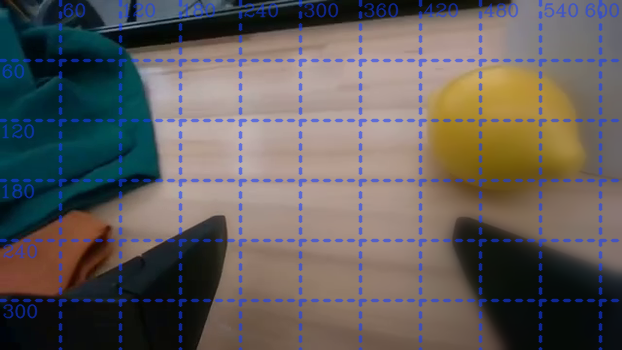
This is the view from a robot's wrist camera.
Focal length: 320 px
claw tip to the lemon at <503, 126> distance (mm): 61
